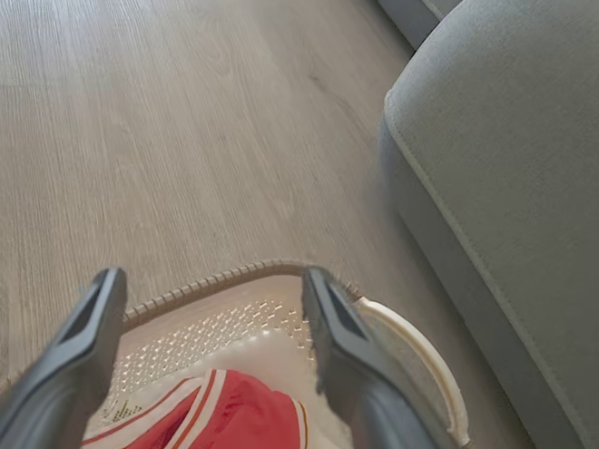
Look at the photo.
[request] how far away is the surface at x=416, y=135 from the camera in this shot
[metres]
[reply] about 0.517 meters
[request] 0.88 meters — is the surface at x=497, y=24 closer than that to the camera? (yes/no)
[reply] yes
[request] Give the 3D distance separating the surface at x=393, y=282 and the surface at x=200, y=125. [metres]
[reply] about 0.319 meters
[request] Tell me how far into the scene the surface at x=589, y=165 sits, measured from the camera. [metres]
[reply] about 0.387 meters
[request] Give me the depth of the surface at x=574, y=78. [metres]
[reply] about 0.396 meters
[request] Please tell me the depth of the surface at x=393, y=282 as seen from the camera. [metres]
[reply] about 0.569 meters
